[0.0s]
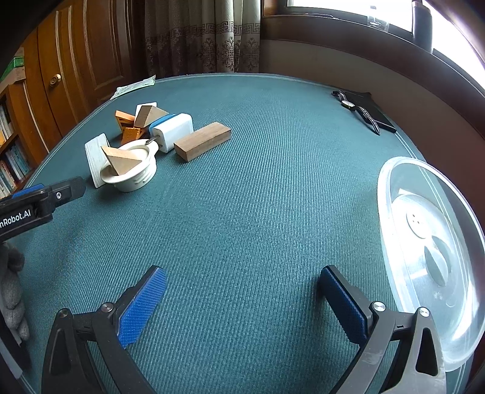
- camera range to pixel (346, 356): 7.8cm
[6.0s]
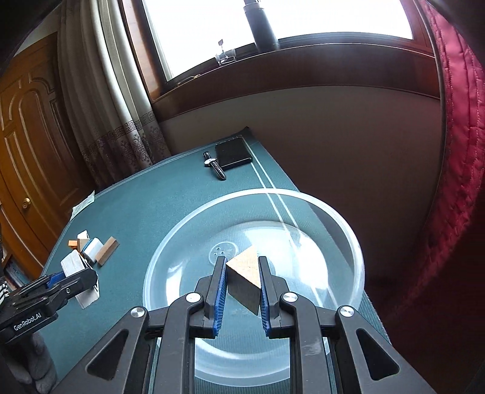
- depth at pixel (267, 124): 51.7cm
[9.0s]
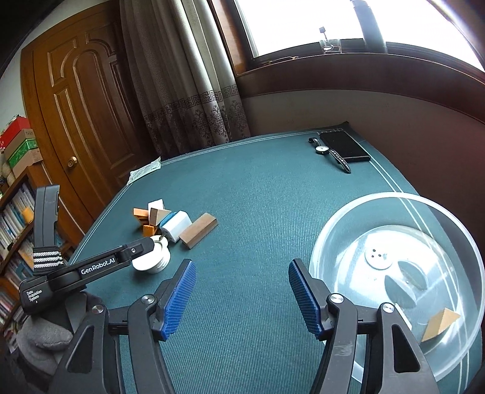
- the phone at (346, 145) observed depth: 35.9cm
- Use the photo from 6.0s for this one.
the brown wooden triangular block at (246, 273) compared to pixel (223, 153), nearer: The brown wooden triangular block at (246, 273)
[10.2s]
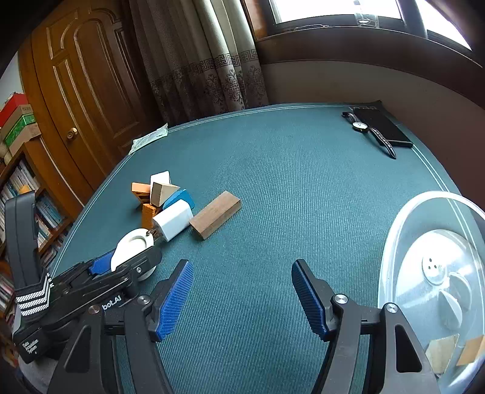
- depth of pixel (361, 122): 29.9cm
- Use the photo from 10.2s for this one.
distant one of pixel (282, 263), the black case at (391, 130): The black case at (391, 130)
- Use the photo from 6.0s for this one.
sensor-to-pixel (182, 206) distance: 33.6cm
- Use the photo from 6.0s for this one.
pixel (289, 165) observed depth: 57.0cm
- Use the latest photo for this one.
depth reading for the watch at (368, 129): 26.1cm
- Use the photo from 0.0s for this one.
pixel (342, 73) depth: 39.1cm
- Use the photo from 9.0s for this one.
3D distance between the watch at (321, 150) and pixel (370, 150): 12.0cm
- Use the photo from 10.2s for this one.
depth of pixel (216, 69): 58.0cm
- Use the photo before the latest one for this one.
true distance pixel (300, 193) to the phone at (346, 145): 19.7cm
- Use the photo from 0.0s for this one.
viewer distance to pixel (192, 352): 8.4cm
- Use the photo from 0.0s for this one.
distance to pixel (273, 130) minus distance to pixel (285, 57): -27.1cm
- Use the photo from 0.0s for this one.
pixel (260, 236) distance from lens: 13.0cm
